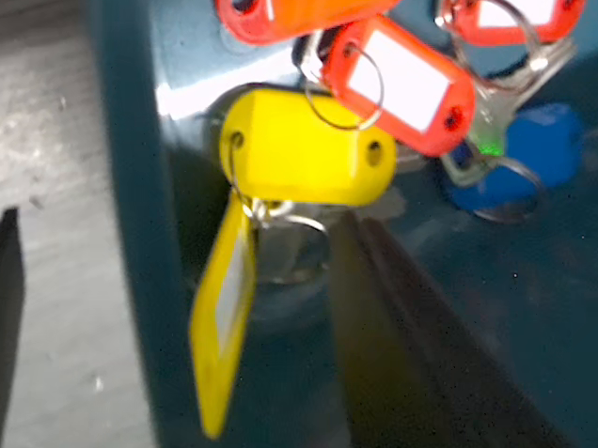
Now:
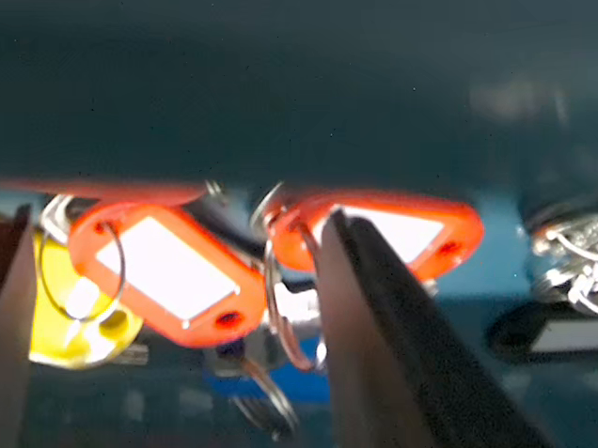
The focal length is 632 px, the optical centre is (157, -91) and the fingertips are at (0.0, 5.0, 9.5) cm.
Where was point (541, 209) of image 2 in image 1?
out of view
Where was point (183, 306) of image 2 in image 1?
[418, 118]
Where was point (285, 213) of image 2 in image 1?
out of view
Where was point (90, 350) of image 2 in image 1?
[368, 186]
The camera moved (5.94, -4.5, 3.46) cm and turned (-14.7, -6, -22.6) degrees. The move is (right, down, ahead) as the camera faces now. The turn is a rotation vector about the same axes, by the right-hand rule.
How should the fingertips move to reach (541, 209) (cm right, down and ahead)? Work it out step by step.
Match in image 1: out of view, so can't triangulate
Estimated depth: about 12.9 cm
Right of the camera: about 7.8 cm
Down from the camera: about 5.8 cm
From the fingertips = (right, down, depth) - fingertips = (7.8, 5.8, 12.9) - (0.0, 5.0, 9.5) = (7.8, 0.8, 3.4) cm
Would the fingertips close on that exact spot? no
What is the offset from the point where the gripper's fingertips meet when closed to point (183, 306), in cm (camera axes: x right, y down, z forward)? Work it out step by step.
Match in image 1: (418, 118)
Lens distortion: small
Without the rotation = (418, 118) rotated by (14.7, 6, 22.6) degrees = (408, 50)
Shift in y = 50 - 306 = -256 px
Pixels from centre = 50 - (-91) = 141 px
Depth = (focal length * move down - pixels from centre * move ahead) / shift = (632 * (-4.5) - 141 * 3.46) / (-256) = (-2844 - 487.86) / (-256) = -3331.86 / (-256) = 13.0 cm
Right of the camera: about 0.5 cm
Down from the camera: about 7.7 cm
From the fingertips = (right, down, depth) - fingertips = (0.5, 7.7, 13.0) - (0.0, 5.0, 9.5) = (0.5, 2.7, 3.5) cm
Would the fingertips close on that exact spot? no
